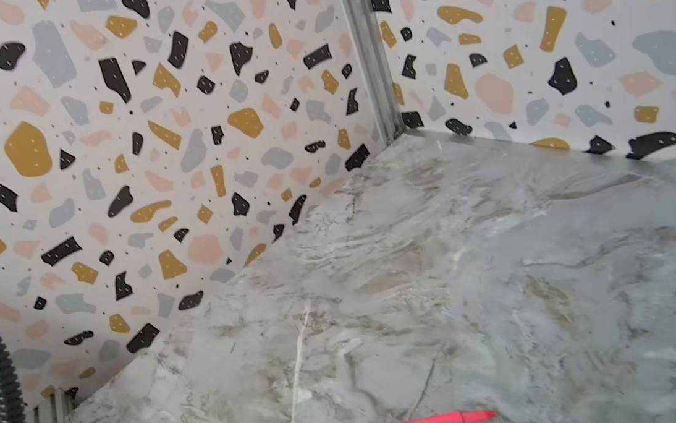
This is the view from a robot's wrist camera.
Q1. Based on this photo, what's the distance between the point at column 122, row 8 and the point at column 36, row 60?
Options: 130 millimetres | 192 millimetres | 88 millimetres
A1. 130 millimetres

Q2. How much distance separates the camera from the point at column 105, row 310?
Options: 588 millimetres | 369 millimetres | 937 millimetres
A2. 588 millimetres

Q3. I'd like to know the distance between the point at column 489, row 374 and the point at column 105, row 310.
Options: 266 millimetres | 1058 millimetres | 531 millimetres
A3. 531 millimetres

